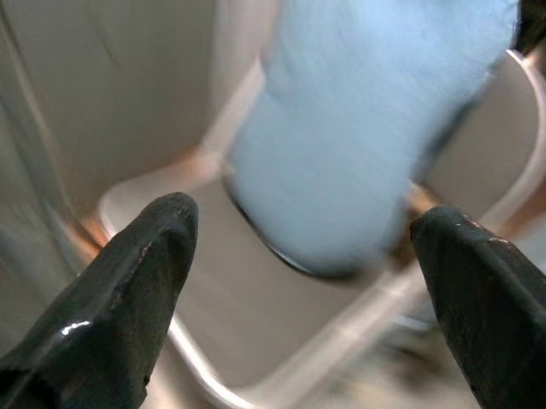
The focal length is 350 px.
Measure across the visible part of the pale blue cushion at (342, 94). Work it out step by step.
Actual span: about 25.1 cm
Edges: (268, 51), (430, 147)
Apparent span = sqrt((430 - 268)^2 + (147 - 51)^2) = 188 px
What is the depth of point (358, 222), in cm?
43.9
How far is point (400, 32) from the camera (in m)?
0.381
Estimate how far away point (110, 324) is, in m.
0.059
